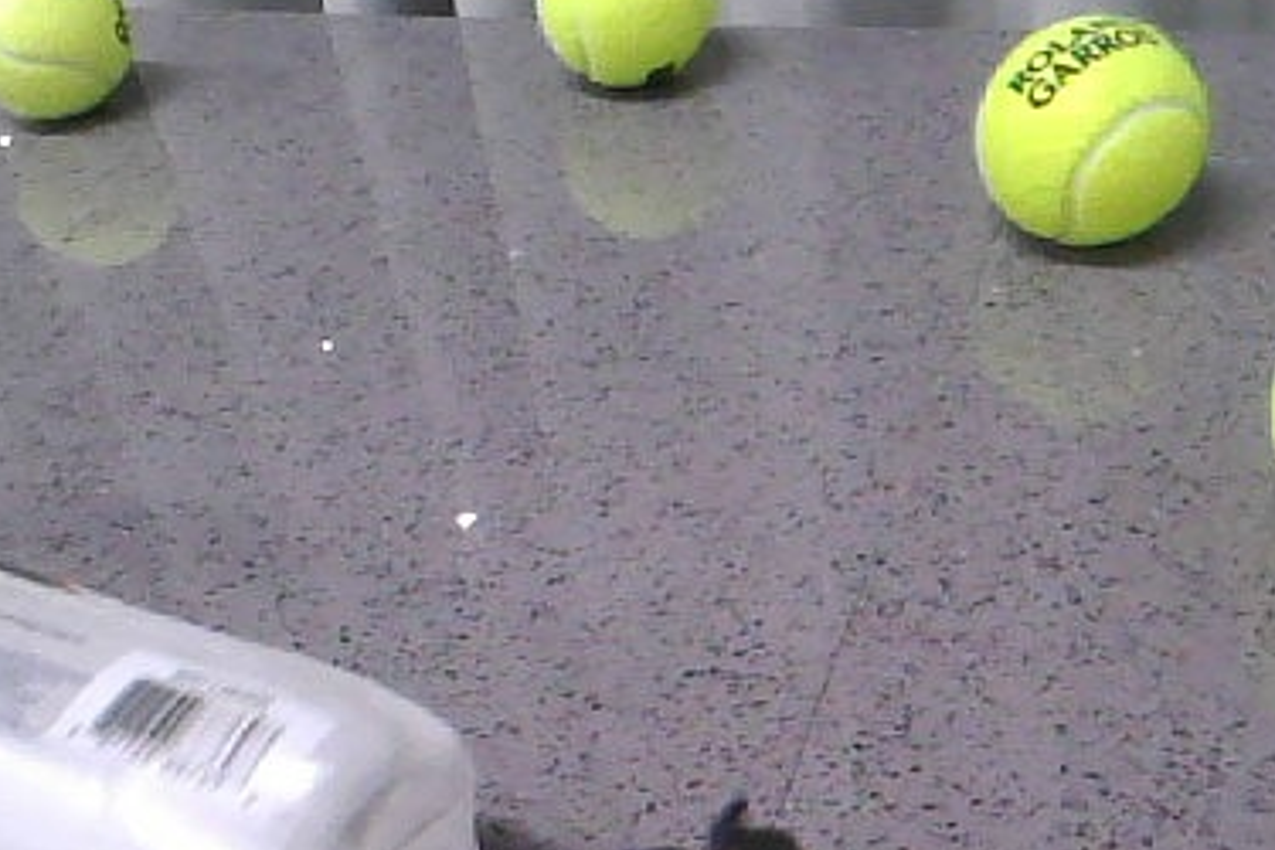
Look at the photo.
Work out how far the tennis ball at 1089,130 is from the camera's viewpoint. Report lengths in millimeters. 470mm
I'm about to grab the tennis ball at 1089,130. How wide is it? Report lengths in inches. 2.6in
